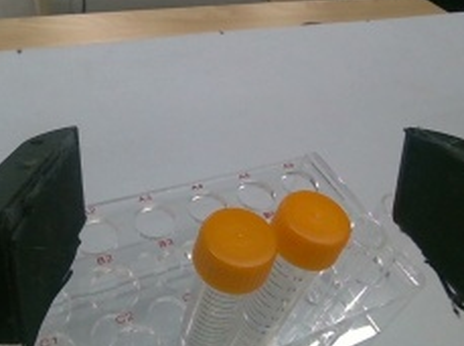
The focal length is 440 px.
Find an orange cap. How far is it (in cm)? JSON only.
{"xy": [234, 243], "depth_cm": 11.2}
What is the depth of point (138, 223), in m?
0.177
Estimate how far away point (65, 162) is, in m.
0.084
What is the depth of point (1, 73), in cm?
35.7
